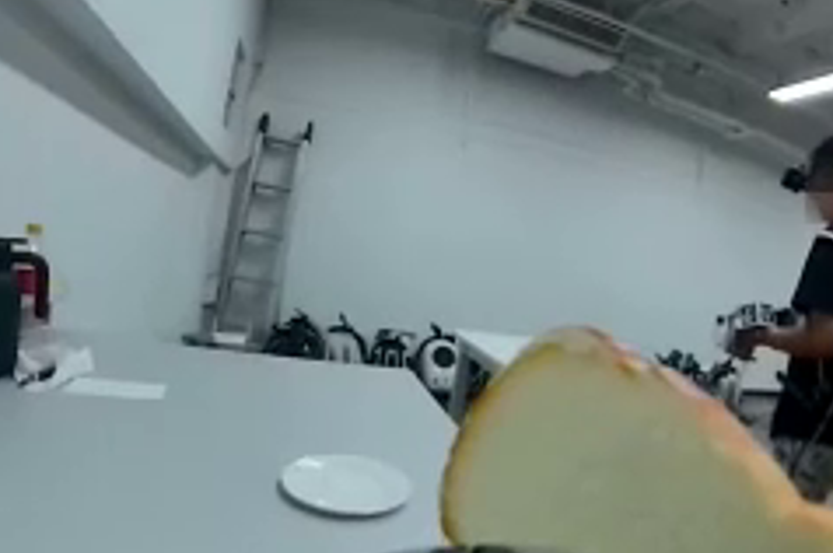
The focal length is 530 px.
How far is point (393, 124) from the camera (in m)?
3.942
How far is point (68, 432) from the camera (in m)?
0.564
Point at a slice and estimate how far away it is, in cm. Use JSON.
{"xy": [631, 467], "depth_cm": 12.7}
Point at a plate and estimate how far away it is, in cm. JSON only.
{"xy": [341, 488], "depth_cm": 57.4}
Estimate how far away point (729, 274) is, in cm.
498.1
